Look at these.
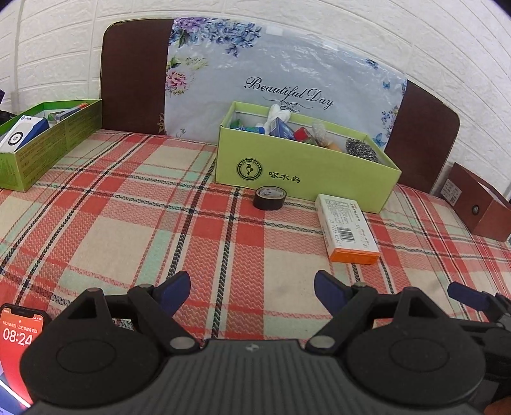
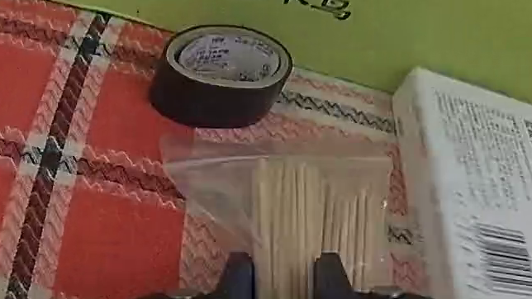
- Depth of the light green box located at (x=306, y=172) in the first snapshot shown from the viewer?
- It's about 32.1 centimetres away.
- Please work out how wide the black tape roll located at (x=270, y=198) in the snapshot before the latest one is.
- roughly 4.2 centimetres
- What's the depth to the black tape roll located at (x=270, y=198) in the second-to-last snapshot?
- About 30.6 centimetres from the camera.
